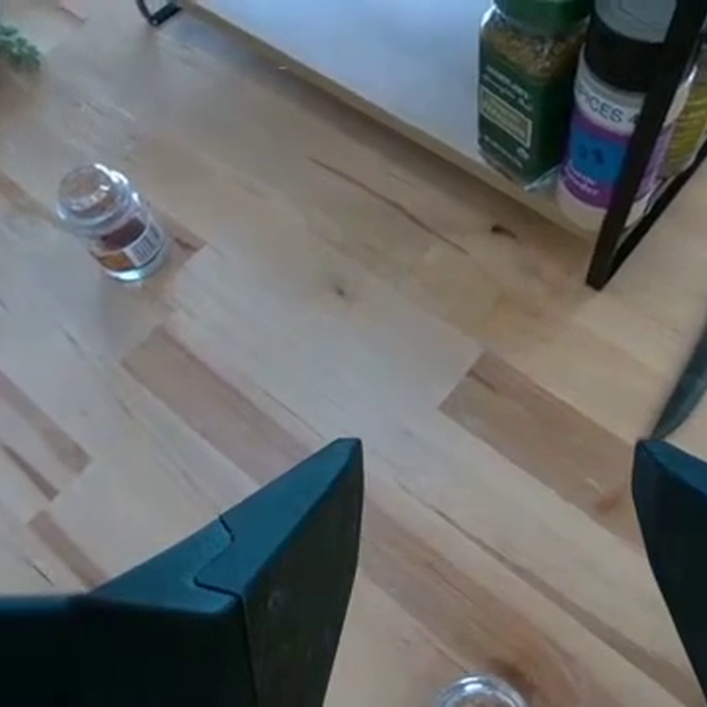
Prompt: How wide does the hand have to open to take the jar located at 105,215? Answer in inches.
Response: 1.6in

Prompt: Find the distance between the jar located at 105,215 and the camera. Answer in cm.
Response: 33.7cm

